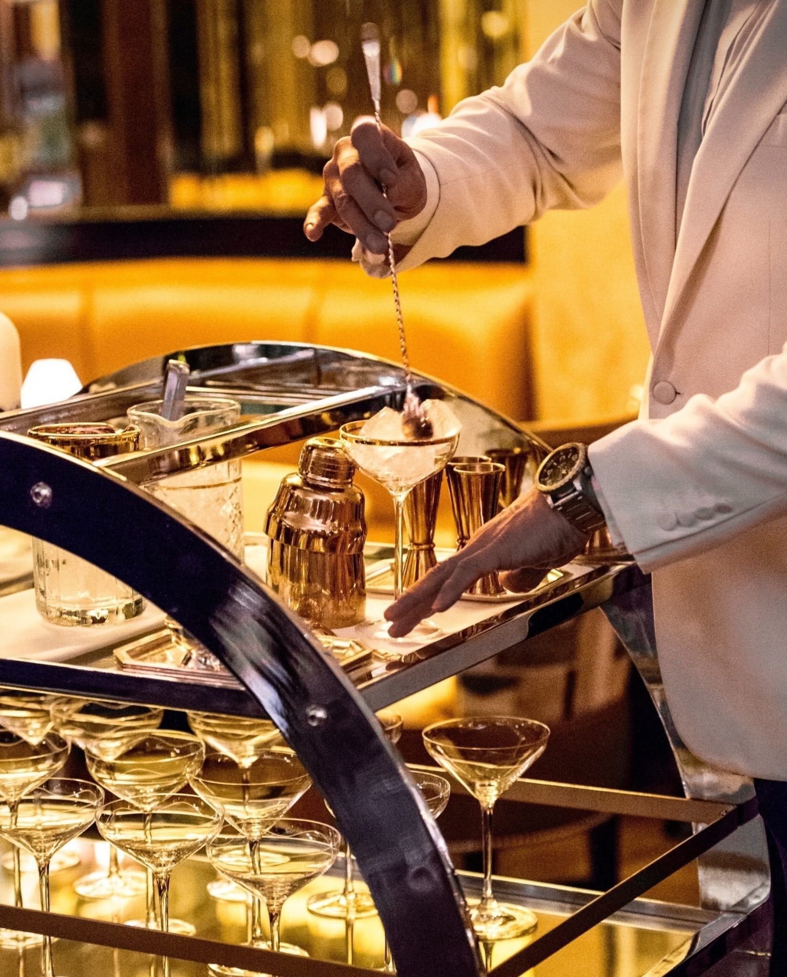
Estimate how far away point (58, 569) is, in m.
2.179
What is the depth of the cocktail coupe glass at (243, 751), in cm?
233.5
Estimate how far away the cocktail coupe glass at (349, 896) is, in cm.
244.5
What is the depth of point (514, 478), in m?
2.484
